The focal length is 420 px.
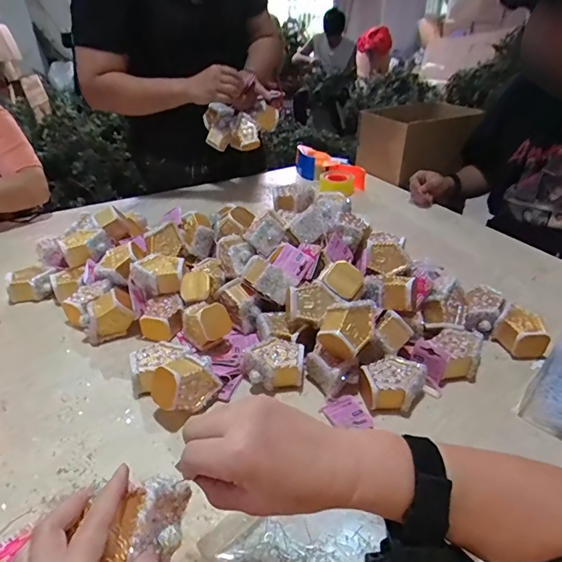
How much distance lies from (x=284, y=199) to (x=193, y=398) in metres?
0.442

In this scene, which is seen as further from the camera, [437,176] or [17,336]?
[437,176]

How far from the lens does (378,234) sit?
30.30 inches

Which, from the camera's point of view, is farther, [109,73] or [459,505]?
[109,73]

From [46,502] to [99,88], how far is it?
89.9 centimetres

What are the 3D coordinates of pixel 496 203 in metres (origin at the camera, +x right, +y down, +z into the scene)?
(0.568, -0.203, 1.104)

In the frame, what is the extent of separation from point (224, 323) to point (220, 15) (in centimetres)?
94.9

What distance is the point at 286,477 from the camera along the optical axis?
0.267 m

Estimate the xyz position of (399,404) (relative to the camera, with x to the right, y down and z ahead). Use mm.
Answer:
(152, 157, 535)

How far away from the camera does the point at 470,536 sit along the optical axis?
282mm

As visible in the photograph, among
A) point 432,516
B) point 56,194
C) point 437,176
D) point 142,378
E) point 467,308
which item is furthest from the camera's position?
point 56,194

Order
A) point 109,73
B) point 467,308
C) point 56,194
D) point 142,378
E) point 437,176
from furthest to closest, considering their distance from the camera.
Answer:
point 56,194, point 437,176, point 109,73, point 467,308, point 142,378

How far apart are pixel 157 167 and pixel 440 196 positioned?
79.9 cm

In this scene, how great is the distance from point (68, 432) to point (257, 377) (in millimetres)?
247

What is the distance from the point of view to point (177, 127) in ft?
3.716

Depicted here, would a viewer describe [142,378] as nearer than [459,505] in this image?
No

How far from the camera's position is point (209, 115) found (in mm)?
1107

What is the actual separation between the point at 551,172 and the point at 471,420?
2.258 feet

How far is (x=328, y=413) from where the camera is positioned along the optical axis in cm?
54.3

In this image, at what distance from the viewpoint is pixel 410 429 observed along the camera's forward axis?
0.537 metres

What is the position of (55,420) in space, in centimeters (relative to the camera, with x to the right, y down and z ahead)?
(-29.1, 18.0, 54.1)

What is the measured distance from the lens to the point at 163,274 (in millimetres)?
669

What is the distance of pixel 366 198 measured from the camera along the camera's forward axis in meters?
1.170
